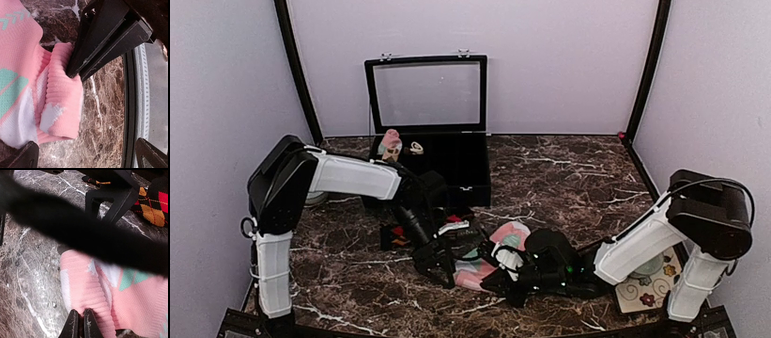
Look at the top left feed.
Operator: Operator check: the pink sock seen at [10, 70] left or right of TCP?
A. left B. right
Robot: A
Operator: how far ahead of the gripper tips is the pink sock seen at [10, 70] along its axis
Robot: 16mm
